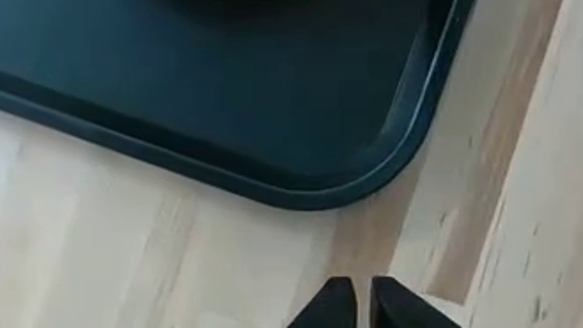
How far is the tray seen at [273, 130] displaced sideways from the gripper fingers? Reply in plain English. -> About 33mm to the left, I think.
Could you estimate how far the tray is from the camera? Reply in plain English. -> Around 320mm.
